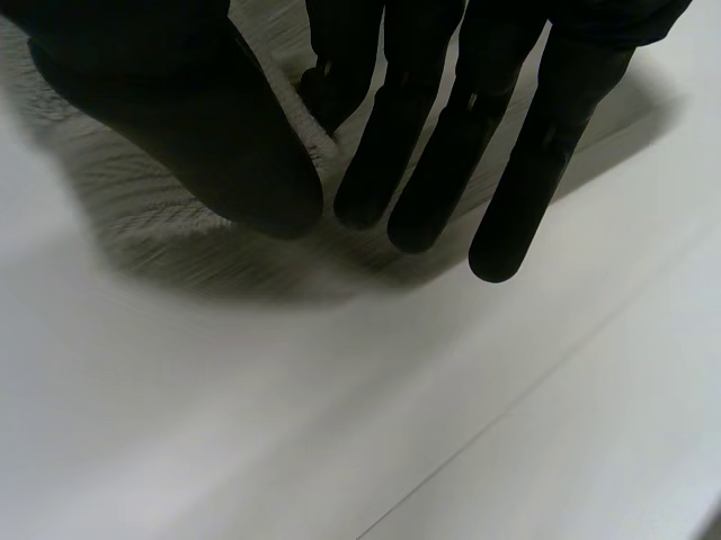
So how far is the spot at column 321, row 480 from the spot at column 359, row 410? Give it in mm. 32
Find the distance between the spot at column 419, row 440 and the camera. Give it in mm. 190
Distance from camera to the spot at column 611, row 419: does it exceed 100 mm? Yes.
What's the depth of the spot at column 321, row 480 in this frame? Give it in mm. 181
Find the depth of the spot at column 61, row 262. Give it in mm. 168
